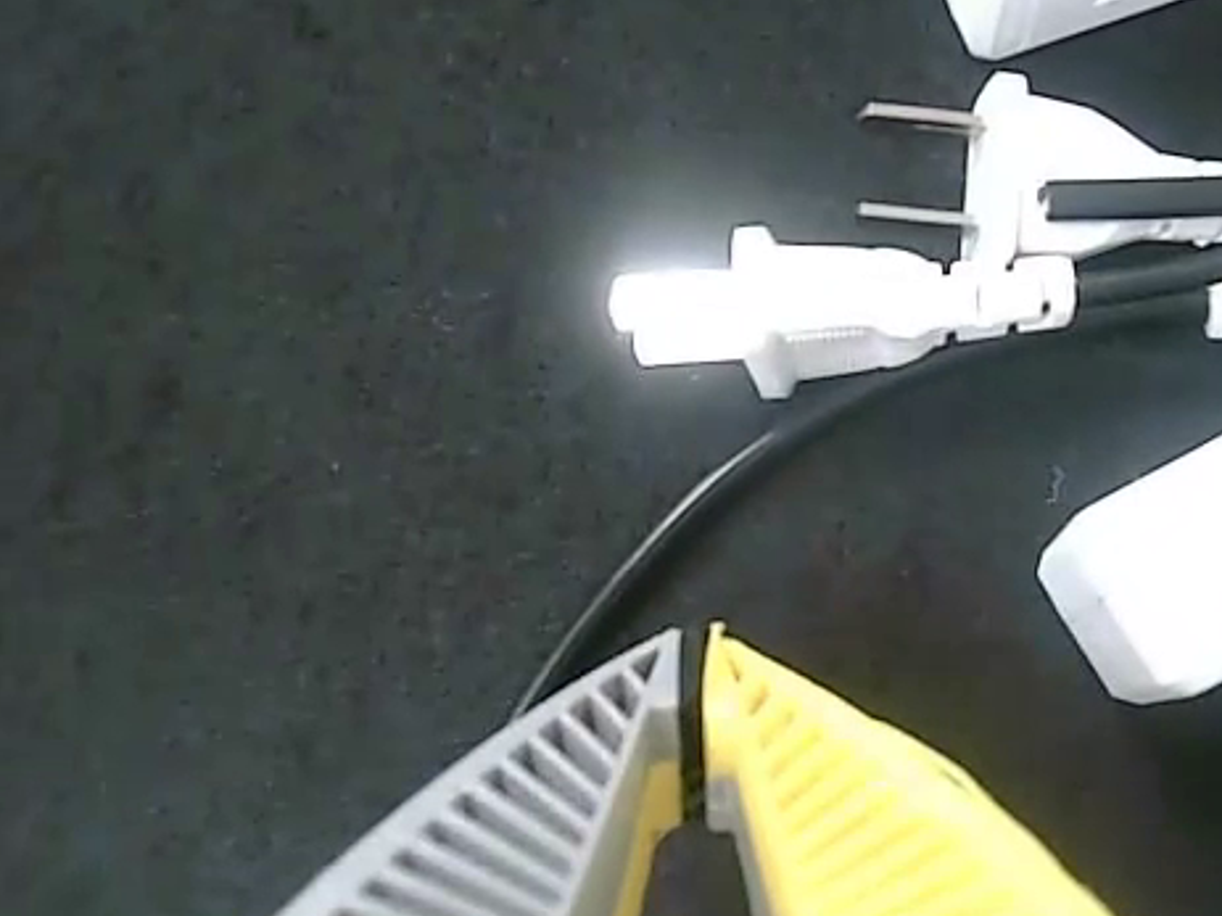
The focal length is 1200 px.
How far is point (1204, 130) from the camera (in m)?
0.156
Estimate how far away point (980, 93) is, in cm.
15.2
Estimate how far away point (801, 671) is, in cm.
14.5
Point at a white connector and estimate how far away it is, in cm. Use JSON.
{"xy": [801, 312], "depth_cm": 13.3}
